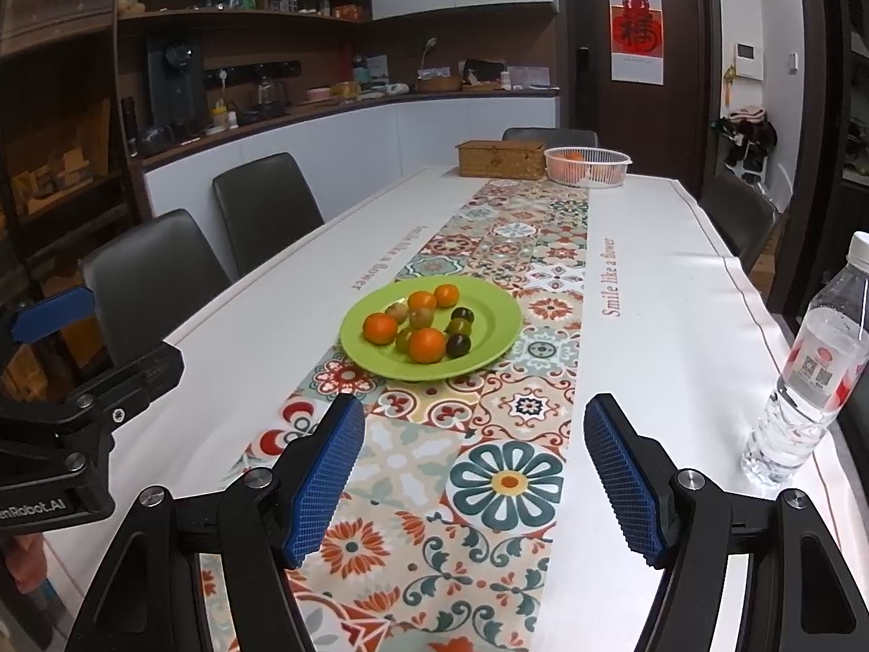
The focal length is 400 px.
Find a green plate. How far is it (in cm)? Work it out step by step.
Position in the image: (499, 315)
Endpoints: (340, 336), (522, 320)
Size in the image = √((522 - 340)² + (336 - 320)²) = 183 px
Real size ≈ 21.7 cm
Depth = focal length · real size / size in the image = 400 · 21.7 / 183 = 47.4 cm
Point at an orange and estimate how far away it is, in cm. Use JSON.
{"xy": [427, 345], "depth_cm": 41.1}
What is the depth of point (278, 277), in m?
0.653
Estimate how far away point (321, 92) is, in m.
1.720
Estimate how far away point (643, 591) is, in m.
0.198
